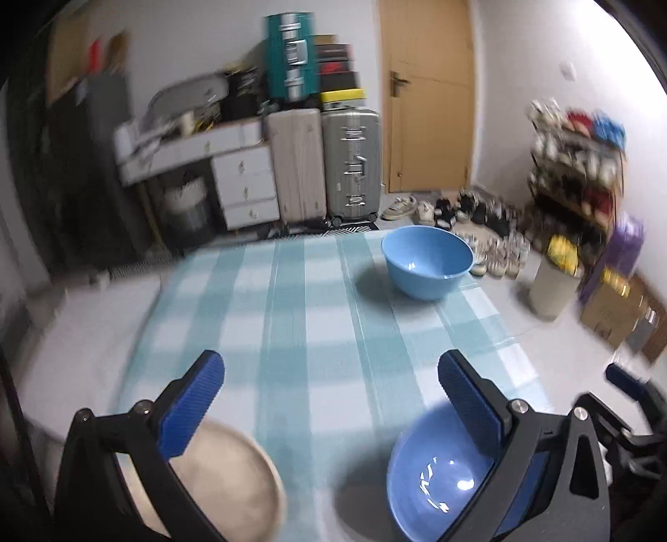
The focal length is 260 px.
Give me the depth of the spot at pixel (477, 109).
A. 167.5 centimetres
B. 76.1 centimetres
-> A
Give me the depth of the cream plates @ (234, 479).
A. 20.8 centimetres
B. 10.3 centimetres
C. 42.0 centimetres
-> A
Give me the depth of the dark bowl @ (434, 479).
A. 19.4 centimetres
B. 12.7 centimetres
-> A
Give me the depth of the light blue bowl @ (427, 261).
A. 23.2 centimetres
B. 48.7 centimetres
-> B
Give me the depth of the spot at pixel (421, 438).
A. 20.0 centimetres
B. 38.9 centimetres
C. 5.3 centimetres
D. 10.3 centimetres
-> A
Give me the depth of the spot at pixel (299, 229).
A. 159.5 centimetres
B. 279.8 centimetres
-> A
